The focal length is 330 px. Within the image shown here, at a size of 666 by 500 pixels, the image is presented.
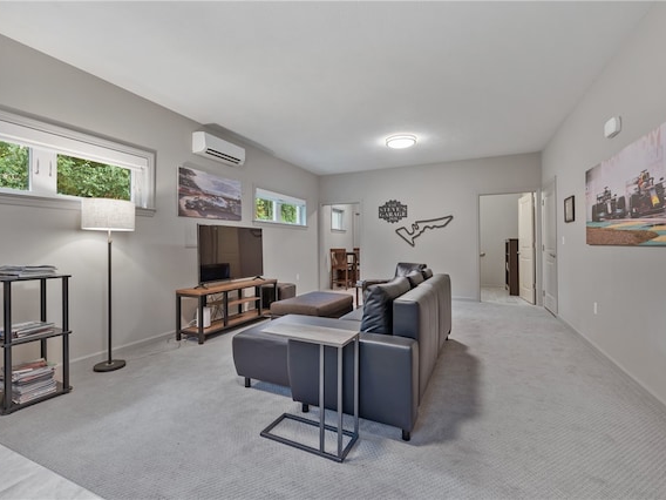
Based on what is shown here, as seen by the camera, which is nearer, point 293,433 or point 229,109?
point 293,433

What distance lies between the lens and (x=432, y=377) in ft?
8.67

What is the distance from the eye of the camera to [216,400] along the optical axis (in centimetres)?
222

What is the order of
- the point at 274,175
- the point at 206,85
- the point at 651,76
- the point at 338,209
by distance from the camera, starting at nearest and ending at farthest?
the point at 651,76
the point at 206,85
the point at 274,175
the point at 338,209

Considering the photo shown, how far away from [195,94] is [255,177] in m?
1.89

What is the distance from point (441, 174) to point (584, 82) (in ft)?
10.0

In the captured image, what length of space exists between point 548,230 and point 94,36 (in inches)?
234

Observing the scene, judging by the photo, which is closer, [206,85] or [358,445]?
[358,445]

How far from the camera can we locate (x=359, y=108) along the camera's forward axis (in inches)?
148

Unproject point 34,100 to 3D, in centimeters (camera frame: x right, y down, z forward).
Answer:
(-236, -118, 251)

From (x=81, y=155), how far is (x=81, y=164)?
0.32 ft

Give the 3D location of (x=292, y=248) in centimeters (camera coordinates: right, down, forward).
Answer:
(-77, -3, 621)

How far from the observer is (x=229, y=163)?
14.8 feet

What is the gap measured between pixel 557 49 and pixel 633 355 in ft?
7.91

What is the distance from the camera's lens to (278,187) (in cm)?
579

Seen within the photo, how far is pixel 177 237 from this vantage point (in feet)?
12.4

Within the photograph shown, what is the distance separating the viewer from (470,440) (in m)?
1.79

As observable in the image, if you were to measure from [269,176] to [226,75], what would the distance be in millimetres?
2564

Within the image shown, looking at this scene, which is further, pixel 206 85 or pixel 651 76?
pixel 206 85

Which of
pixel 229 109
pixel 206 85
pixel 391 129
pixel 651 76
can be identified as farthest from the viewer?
pixel 391 129

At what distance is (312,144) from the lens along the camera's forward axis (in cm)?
509

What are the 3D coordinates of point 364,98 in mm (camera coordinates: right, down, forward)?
(322, -1605, 3503)

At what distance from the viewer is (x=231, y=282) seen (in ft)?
14.1
